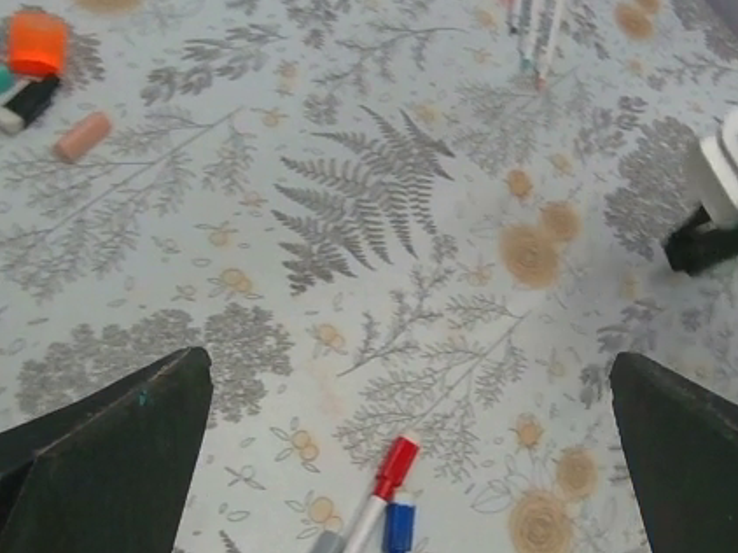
- TCP to the blue cap at x=401, y=511 along tool axis: 0.052 m
- the orange-capped marker at x=35, y=35 distance along gripper axis: 0.257 m
- the red cap at x=397, y=464 forward offset from the jaw tips along the gripper's axis: 0.074 m
- the orange-capped marker at x=35, y=35 lateral side vs the fingertips: left
